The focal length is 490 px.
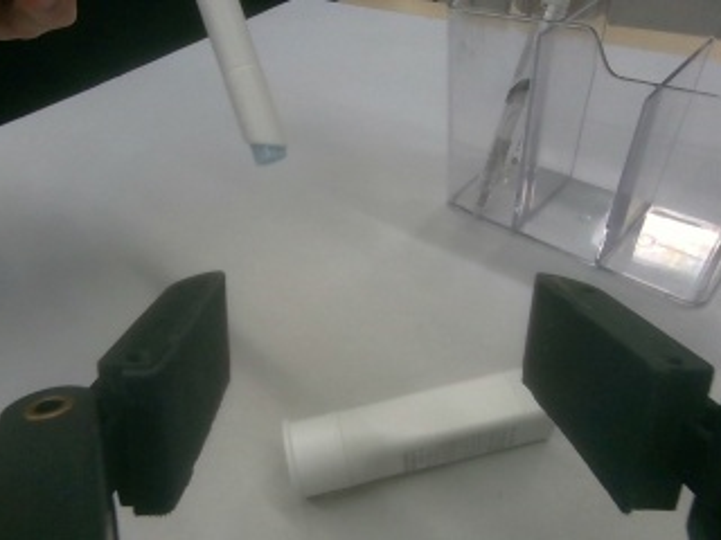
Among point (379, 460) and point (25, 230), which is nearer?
point (379, 460)

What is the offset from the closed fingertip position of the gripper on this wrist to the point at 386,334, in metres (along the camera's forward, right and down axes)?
(0.099, 0.009, 0.021)

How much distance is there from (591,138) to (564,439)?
0.371 feet

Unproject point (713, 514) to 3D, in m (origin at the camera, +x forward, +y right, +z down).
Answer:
(0.064, 0.044, 0.031)

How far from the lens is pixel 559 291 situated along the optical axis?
92 millimetres

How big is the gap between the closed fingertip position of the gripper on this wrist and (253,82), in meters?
0.080

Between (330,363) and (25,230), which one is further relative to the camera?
(25,230)

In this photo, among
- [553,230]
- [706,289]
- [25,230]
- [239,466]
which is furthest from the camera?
[25,230]

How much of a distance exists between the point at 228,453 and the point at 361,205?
153 mm

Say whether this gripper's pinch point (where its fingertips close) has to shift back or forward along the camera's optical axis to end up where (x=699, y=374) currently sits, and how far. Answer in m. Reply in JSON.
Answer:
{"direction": "back", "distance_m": 0.045}

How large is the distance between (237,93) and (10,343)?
18.1 centimetres

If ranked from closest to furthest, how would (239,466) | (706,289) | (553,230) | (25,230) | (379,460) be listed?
(379,460) → (239,466) → (706,289) → (553,230) → (25,230)

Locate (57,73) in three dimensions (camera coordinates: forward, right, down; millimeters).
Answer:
(722, -466, -303)

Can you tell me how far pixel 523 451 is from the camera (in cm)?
17.0

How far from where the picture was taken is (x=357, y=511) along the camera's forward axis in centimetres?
16.0

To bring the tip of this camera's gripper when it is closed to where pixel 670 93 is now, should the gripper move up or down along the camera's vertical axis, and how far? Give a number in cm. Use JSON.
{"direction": "up", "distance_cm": 6.4}

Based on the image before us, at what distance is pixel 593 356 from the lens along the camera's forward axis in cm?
8.2

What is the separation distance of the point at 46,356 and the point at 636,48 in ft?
1.396

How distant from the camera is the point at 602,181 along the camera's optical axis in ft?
0.657

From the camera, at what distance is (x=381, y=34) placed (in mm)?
468

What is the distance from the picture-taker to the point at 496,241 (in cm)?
24.7

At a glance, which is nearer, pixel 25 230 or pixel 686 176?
pixel 686 176

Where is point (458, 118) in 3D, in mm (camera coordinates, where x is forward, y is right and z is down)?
(232, 46, -71)

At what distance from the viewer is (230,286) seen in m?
0.243

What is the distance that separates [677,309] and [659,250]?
2.6 cm

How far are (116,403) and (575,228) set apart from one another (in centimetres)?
20.8

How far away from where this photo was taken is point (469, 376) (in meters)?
0.193
